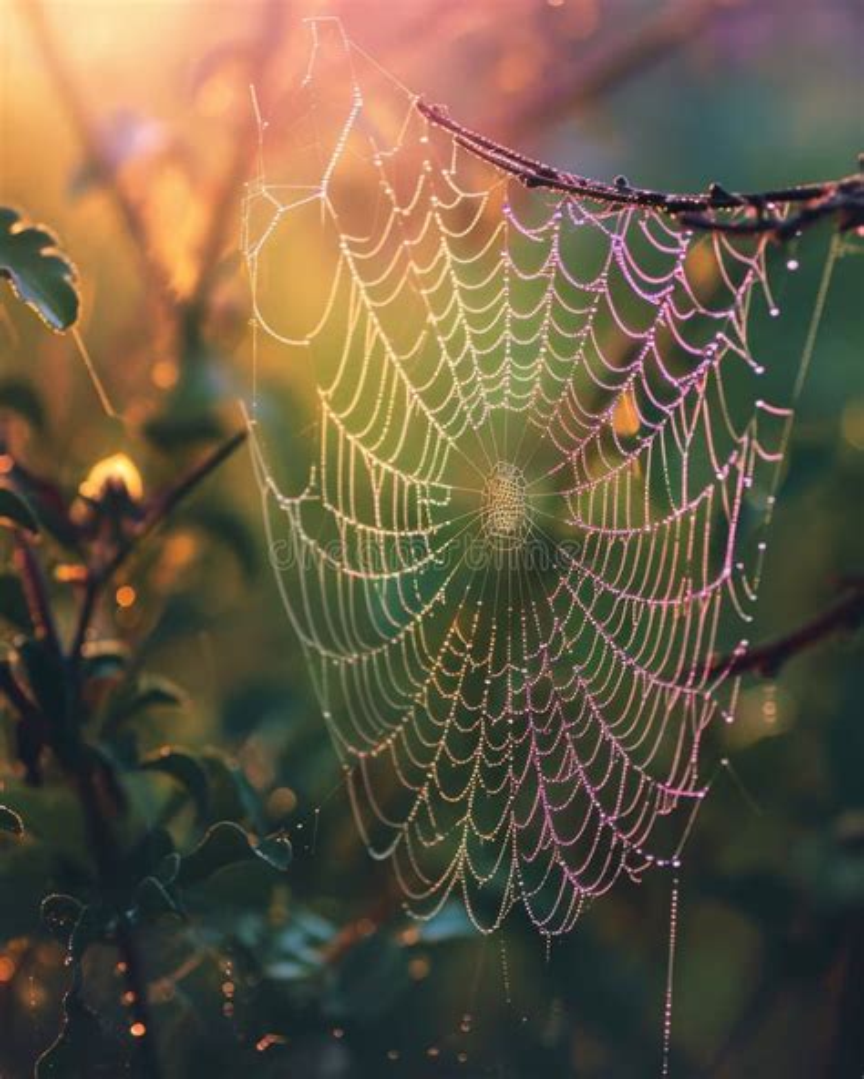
The true width of the thin twig @ (143,533) is 0.4 cm.
Seen from the camera, the thin twig @ (143,533) lies at a depth of 81.1 cm.
In camera coordinates, the green leaf @ (232,852) has a depth of 74.3 cm.
In camera coordinates, the plant stem @ (123,924) has a depth of 76.8 cm.
